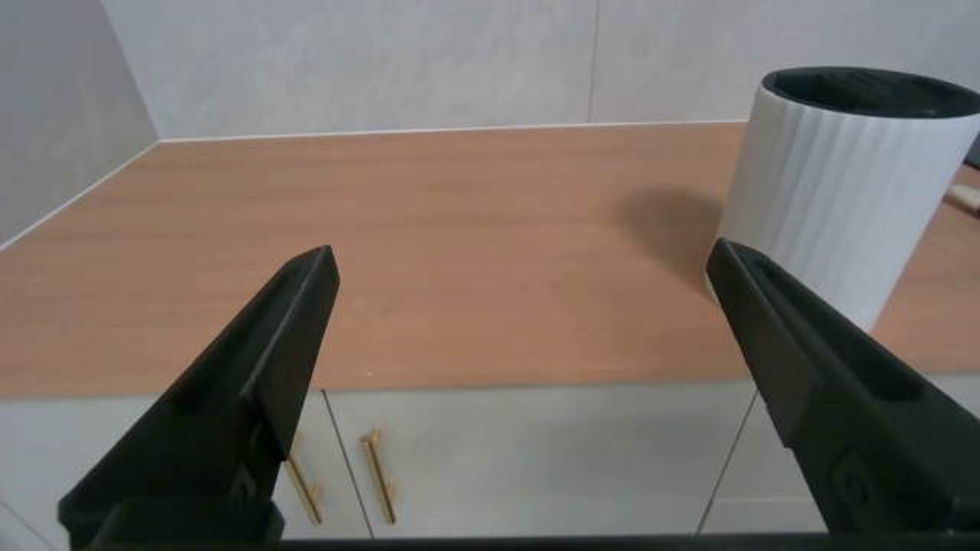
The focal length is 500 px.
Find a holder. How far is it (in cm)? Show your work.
Position in the image: (842, 182)
Opposite edges: (749, 118), (930, 216)
Size in pixels = √((930 - 749)² + (216 - 118)²) = 206 px
Real size ≈ 15.2 cm
Distance from the camera = focal length · real size / size in pixels = 500 · 15.2 / 206 = 36.9 cm
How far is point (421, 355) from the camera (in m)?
0.445
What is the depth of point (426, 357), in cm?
44.5
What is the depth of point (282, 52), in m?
0.825
